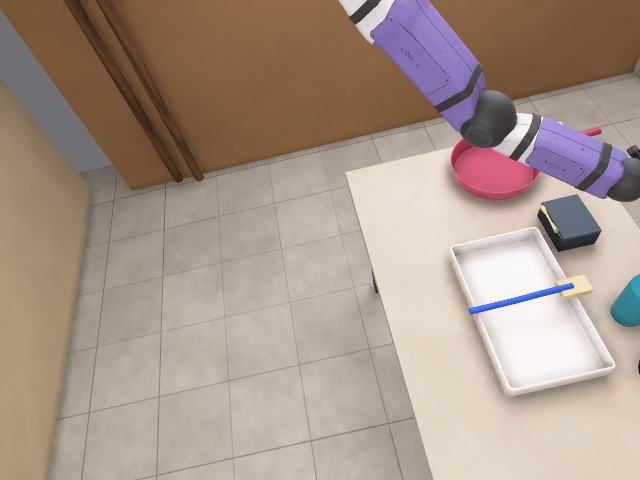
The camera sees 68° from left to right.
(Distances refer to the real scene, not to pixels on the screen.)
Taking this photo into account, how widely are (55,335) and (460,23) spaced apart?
91.89 inches

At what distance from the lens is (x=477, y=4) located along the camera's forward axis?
215.4cm

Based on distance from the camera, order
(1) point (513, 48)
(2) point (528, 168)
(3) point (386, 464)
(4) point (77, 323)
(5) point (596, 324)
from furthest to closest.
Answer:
(1) point (513, 48), (4) point (77, 323), (3) point (386, 464), (2) point (528, 168), (5) point (596, 324)

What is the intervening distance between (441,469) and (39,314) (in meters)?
1.781

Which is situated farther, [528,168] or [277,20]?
[277,20]

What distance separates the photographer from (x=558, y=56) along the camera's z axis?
96.99 inches

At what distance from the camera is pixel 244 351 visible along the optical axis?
2022mm

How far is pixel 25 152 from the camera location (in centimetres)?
218.5

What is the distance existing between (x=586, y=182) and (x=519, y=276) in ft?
1.597

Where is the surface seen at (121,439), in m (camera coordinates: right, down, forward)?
(-0.792, 0.796, 1.884)

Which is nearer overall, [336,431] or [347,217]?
[336,431]

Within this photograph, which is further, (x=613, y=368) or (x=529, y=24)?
(x=529, y=24)

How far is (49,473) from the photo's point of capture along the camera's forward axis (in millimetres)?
1850

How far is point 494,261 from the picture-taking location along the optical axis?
1272mm

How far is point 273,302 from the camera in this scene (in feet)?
7.015

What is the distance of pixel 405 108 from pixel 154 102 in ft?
4.232

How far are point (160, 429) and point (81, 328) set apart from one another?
677mm

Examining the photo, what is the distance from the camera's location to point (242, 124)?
2461 mm

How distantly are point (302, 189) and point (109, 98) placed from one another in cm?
102.0

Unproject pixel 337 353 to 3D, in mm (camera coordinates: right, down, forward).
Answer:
(72, 470, 1953)

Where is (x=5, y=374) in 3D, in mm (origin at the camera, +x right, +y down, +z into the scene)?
(-1163, 497, 1745)

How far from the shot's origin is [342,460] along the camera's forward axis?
67.58 inches

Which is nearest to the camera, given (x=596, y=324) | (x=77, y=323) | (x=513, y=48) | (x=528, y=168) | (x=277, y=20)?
(x=596, y=324)
